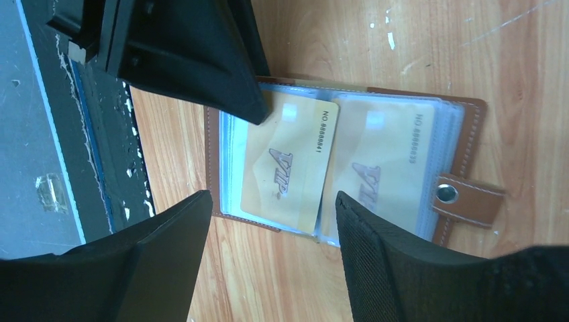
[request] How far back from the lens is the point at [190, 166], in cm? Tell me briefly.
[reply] The scene depth at the point at [190, 166] is 23.4 centimetres.
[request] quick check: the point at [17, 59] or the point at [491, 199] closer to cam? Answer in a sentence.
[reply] Between the point at [491, 199] and the point at [17, 59], the nearer to the camera turns out to be the point at [491, 199].
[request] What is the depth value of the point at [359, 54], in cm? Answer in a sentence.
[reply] From the viewpoint of this photo, the point at [359, 54] is 16.2 centimetres away.
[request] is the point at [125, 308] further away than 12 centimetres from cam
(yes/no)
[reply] no
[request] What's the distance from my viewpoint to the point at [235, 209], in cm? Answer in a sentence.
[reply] From where the picture was taken, the point at [235, 209] is about 20.2 centimetres away.
